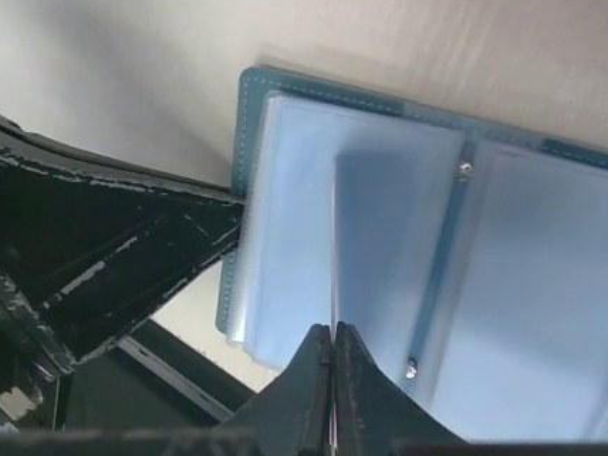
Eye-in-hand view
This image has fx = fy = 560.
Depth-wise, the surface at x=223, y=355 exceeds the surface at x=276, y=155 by 58 millimetres.
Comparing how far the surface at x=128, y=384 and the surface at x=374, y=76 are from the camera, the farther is the surface at x=128, y=384.
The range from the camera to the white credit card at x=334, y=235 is 178 millimetres.
